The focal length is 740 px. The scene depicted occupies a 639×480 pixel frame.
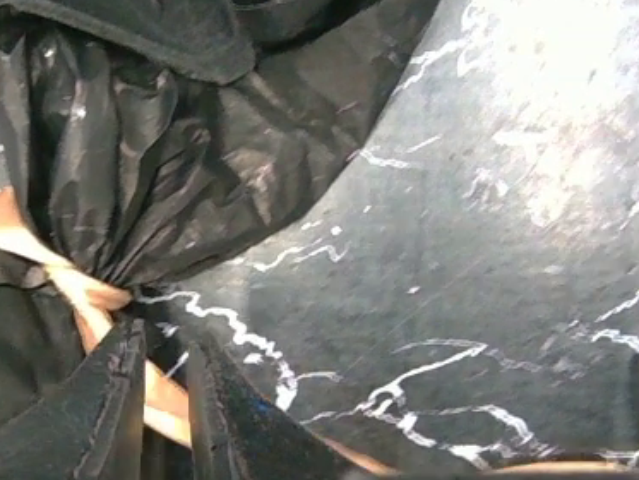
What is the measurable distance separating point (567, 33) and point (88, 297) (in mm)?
156

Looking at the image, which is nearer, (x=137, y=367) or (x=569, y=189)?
(x=137, y=367)

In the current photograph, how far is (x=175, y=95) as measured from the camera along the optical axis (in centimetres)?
19.8

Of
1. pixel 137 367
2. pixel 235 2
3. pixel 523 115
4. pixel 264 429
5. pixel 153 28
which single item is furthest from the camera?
pixel 523 115

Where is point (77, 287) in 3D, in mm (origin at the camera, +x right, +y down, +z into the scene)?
(-65, 13, 193)

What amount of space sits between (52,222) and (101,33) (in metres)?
0.051

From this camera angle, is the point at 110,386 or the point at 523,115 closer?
the point at 110,386

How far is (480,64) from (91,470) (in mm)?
189

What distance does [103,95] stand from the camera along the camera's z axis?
0.183m

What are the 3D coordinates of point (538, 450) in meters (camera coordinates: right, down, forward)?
(0.064, 0.063, 0.238)

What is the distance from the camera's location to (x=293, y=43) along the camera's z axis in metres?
0.217

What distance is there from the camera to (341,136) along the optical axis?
0.228m

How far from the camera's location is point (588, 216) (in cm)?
23.3

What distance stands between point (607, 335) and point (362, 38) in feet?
0.368

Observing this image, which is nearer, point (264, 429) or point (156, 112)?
point (264, 429)

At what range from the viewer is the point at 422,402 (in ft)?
0.782

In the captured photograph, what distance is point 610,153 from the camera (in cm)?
23.2

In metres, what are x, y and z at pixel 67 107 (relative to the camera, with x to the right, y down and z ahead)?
(-0.064, -0.034, 0.181)

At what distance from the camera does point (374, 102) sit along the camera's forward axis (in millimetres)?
225

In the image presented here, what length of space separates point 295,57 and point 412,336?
0.092 meters

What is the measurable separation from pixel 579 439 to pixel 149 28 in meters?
0.173

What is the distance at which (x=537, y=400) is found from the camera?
0.777ft

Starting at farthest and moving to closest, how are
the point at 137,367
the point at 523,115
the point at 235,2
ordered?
the point at 523,115 > the point at 235,2 > the point at 137,367
